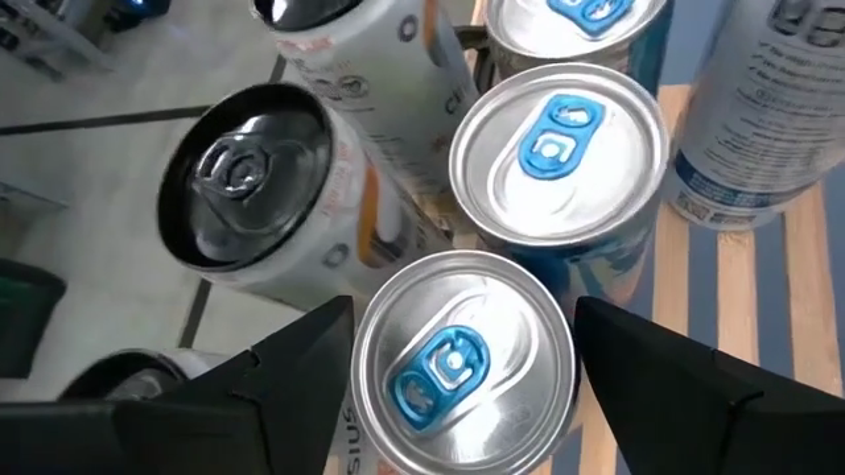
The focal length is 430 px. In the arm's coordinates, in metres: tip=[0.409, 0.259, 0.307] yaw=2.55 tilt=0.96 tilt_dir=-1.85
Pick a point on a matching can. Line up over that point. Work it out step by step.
Matching can: pixel (295, 224)
Going straight down, the gripper lands at: (466, 316)
Gap right in the image ≈ -0.026 m
Gap up in the image ≈ 0.012 m
Image right, in the arm's axes = (cos(yaw), sin(yaw)) = (cos(2.55), sin(2.55)) = (-0.830, 0.558)
Image up, in the arm's axes = (-sin(yaw), cos(yaw)) = (-0.558, -0.830)
Move = gap right × image right + gap up × image up = -0.026 × (-0.830, 0.558) + 0.012 × (-0.558, -0.830) = (0.015, -0.024) m
New position = tip + move = (0.409, 0.259) + (0.015, -0.024) = (0.424, 0.235) m
Distance to move = √(0.015² + (-0.024)²) = 0.028 m
Lined up already (within 0.02 m)? 0.028 ≥ 0.02, so no
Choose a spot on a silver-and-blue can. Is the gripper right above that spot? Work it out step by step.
Silver-and-blue can: pixel (609, 33)
Going straight down, the gripper lands at: (466, 316)
Gap right in the image ≈ 0.049 m
Gap up in the image ≈ 0.058 m
Image right, in the arm's axes = (cos(yaw), sin(yaw)) = (cos(2.55), sin(2.55)) = (-0.830, 0.558)
Image up, in the arm's axes = (-sin(yaw), cos(yaw)) = (-0.558, -0.830)
Move = gap right × image right + gap up × image up = 0.049 × (-0.830, 0.558) + 0.058 × (-0.558, -0.830) = (-0.073, -0.021) m
New position = tip + move = (0.409, 0.259) + (-0.073, -0.021) = (0.336, 0.238) m
Distance to move = √((-0.073)² + (-0.021)²) = 0.076 m
Lined up (within 0.02 m)? 0.076 ≥ 0.02, so no
